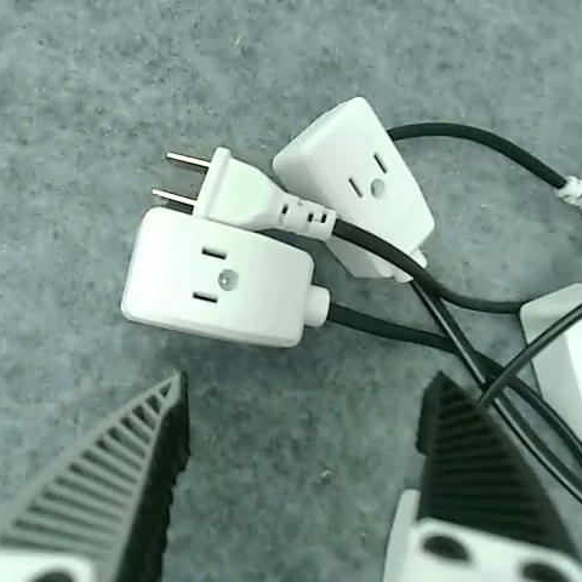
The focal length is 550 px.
[request] Determine whether the plug seen at column 204, row 278 is narrower than 1.8 centimeters. Answer in JSON.
[reply] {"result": false}
[request] What is the maximum extent of the plug seen at column 204, row 278? (in cm) Answer in JSON.
[reply] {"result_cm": 5.7}
[request] Say the depth of the plug seen at column 204, row 278. (in cm) Answer in JSON.
[reply] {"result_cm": 14.5}
